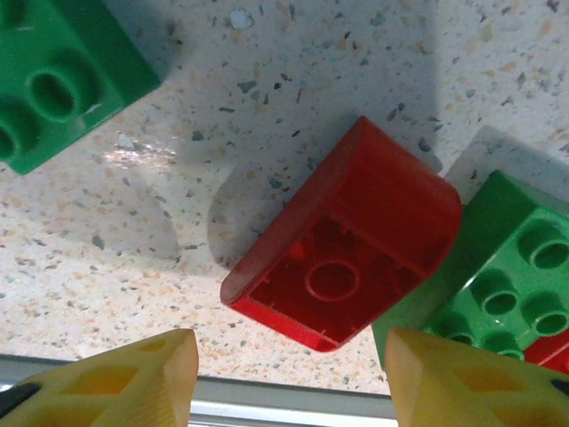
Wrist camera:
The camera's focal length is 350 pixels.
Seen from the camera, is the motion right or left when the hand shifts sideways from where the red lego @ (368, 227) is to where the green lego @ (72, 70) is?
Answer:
left
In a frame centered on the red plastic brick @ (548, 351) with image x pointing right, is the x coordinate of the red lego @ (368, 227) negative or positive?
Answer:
negative
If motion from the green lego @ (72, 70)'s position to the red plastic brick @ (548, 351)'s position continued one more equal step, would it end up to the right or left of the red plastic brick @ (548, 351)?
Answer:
right
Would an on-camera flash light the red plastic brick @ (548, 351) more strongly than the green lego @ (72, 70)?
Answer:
no
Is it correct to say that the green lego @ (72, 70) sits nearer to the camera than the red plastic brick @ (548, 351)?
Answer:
yes
